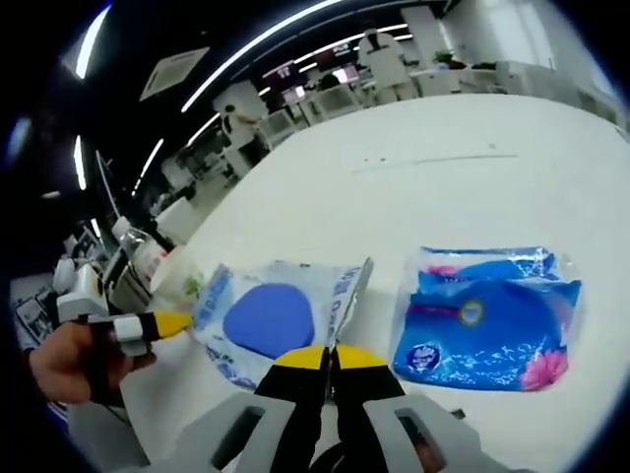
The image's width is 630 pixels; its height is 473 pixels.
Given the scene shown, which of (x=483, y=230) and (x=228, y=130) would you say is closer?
(x=483, y=230)

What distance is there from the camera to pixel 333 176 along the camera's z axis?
35.7cm

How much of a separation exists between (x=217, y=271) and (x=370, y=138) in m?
0.417

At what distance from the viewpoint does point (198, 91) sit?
2.705 meters

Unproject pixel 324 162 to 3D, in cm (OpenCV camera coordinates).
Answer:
(0.0, -18.2, 43.0)

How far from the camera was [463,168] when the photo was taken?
0.227 metres

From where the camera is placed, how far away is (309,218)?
293mm

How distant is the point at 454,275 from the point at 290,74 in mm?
3490

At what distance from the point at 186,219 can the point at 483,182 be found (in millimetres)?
1991

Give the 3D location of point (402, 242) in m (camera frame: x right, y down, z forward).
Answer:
(0.075, -0.003, 0.192)

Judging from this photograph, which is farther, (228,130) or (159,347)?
(228,130)

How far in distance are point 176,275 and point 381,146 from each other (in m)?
0.413

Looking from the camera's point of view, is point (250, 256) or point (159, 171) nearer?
point (250, 256)

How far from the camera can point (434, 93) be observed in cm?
186.6

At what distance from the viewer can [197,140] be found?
3.385 metres

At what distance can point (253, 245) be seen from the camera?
311 millimetres

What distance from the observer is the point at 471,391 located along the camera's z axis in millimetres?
82

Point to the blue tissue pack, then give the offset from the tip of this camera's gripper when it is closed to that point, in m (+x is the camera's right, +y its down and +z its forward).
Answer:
(487,315), offset (0.097, -0.009, -0.026)
